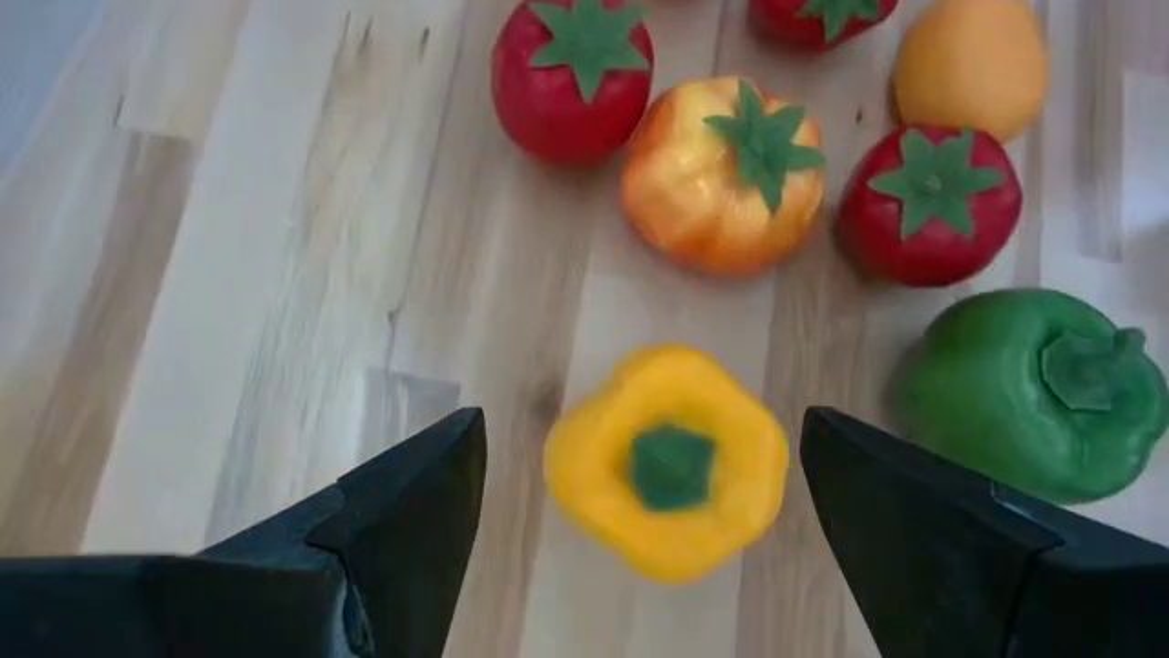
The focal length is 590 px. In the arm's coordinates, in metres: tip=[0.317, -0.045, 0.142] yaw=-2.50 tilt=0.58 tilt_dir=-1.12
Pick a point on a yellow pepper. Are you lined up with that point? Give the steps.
Yellow pepper: pixel (667, 450)
Spot straight below the gripper: (594, 450)
Offset right in the picture ≈ 0.022 m
Offset up in the picture ≈ -0.001 m
Picture right, in the arm's axes = (cos(yaw), sin(yaw)) = (cos(-2.50), sin(-2.50)) = (-0.801, -0.598)
Picture up, in the arm's axes = (-sin(yaw), cos(yaw)) = (0.598, -0.801)
Move = offset right * picture right + offset up * picture up = 0.022 * (-0.801, -0.598) + (-0.001) * (0.598, -0.801) = (-0.018, -0.012) m
Target = tip + move = (0.317, -0.045) + (-0.018, -0.012) = (0.299, -0.057) m
Length of the move = sqrt((-0.018)^2 + (-0.012)^2) = 0.022 m
Lined up (within 0.02 m)? 0.022 >= 0.02, so no
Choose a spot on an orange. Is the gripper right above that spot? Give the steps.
Orange: pixel (972, 61)
Spot straight below the gripper: (594, 450)
Offset right in the picture ≈ 0.165 m
Offset up in the picture ≈ 0.163 m
Picture right, in the arm's axes = (cos(yaw), sin(yaw)) = (cos(-2.50), sin(-2.50)) = (-0.801, -0.598)
Picture up, in the arm's axes = (-sin(yaw), cos(yaw)) = (0.598, -0.801)
Move = offset right * picture right + offset up * picture up = 0.165 * (-0.801, -0.598) + 0.163 * (0.598, -0.801) = (-0.035, -0.229) m
Target = tip + move = (0.317, -0.045) + (-0.035, -0.229) = (0.282, -0.274) m
Length of the move = sqrt((-0.035)^2 + (-0.229)^2) = 0.232 m
Lined up (within 0.02 m)? 0.232 >= 0.02, so no
